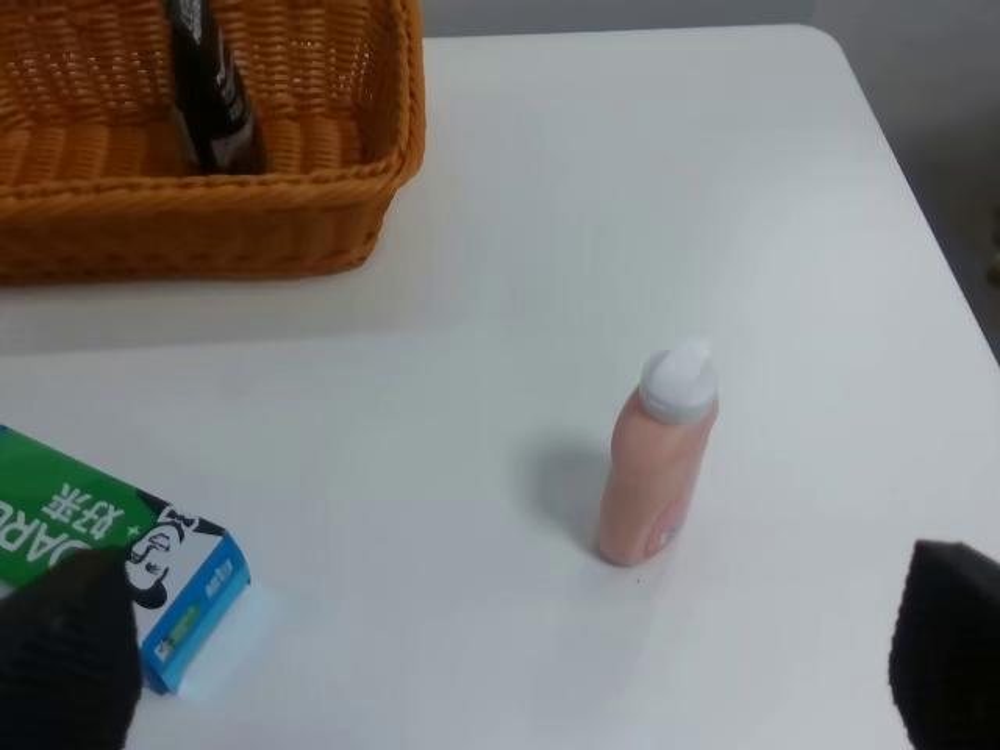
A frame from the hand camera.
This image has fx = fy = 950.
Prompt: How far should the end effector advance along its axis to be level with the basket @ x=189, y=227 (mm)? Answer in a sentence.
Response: Only counting the approach direction, the basket @ x=189, y=227 is forward of the fingertip plane by 365mm.

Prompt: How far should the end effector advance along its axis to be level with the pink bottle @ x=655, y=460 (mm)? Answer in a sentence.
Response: Only counting the approach direction, the pink bottle @ x=655, y=460 is forward of the fingertip plane by 217mm.

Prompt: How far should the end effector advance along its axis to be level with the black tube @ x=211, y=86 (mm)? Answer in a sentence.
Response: Only counting the approach direction, the black tube @ x=211, y=86 is forward of the fingertip plane by 403mm.

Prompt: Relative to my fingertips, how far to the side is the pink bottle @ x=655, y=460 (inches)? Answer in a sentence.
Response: Relative to the jaws, the side-to-side position of the pink bottle @ x=655, y=460 is 2.4in to the right.

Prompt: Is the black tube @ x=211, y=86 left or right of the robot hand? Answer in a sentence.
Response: To center on the black tube @ x=211, y=86, the arm must translate left.

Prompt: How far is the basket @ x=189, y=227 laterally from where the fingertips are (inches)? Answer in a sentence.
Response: To be in line with the basket @ x=189, y=227, the fingertips should slide 5.7in to the left.

